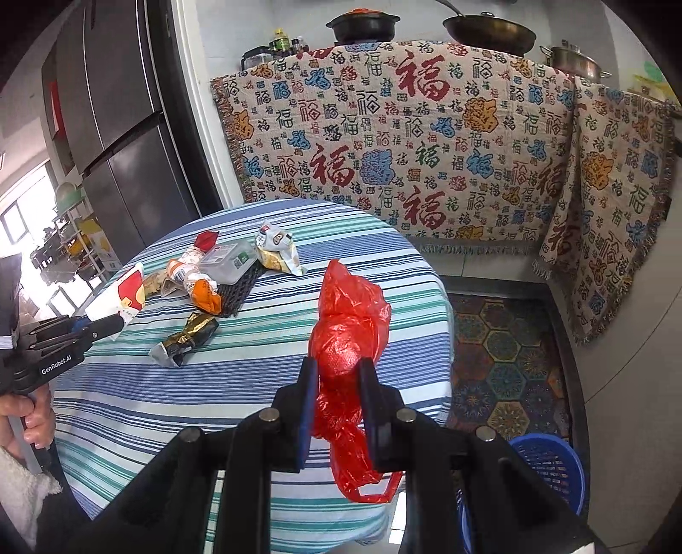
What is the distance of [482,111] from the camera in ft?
1.45

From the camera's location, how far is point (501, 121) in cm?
44.1

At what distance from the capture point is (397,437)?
0.233ft

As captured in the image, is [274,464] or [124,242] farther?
[124,242]

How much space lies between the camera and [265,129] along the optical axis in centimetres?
60.4

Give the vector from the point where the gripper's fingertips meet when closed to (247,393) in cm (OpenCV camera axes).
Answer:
(-9.4, 6.5, 11.6)

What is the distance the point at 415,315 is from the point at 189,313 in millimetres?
306

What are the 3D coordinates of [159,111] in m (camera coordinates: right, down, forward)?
(-0.562, -0.580, 0.525)

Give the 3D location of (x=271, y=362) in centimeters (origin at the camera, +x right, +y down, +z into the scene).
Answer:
(-7.1, 7.3, 27.0)

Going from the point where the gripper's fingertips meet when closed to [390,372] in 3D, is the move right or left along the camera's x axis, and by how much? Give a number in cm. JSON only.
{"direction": "right", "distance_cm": 5.0}

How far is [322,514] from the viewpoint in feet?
0.51

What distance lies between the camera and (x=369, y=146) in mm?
589

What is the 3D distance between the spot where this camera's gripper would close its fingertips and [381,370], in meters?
0.13

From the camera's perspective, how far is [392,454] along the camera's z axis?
65mm

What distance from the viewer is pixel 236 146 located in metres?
0.66

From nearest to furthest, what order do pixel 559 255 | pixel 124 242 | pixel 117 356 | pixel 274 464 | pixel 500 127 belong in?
pixel 274 464, pixel 117 356, pixel 500 127, pixel 559 255, pixel 124 242

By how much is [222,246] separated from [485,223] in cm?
67.8

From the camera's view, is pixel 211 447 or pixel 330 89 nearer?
pixel 211 447

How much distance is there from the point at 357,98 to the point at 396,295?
509 mm

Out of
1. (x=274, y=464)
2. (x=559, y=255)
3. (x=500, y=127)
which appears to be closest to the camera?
(x=274, y=464)

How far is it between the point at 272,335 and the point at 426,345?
173 mm

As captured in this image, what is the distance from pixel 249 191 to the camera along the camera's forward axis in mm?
765

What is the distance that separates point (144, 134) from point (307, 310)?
0.81 meters

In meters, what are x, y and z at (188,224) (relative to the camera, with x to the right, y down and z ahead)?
(-0.334, -0.157, 0.504)

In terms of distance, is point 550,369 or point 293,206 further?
point 550,369

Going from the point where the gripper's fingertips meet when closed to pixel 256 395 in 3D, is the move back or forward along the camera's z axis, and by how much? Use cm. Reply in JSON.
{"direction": "forward", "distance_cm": 11.4}

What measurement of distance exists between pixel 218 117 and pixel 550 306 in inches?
51.45
